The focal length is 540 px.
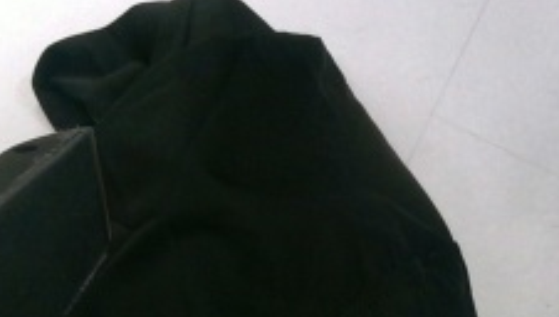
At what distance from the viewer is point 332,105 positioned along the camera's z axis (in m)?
0.237

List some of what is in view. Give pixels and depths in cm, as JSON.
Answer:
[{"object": "black garment", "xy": [270, 271], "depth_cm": 15.9}]

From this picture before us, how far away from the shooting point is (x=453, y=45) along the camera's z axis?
0.313m

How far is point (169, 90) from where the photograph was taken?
0.644 feet

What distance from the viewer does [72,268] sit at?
0.079 metres

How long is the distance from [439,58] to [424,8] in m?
0.040

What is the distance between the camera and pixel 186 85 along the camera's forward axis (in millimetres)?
196

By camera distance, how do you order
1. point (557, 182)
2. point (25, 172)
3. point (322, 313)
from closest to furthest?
point (25, 172) < point (322, 313) < point (557, 182)

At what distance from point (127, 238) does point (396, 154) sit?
134 millimetres

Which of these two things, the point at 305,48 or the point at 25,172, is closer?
the point at 25,172

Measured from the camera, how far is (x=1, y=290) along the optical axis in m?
0.066

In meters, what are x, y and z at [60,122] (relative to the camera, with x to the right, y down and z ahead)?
(-0.098, -0.016, 0.257)

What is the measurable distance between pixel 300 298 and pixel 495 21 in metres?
0.249

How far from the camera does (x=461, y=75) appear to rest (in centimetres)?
30.1

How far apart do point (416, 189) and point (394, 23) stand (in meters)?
0.126

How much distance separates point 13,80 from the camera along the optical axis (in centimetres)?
28.1

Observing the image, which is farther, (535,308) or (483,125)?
(483,125)

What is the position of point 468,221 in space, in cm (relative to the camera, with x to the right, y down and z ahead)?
(9.1, 3.0, 24.9)
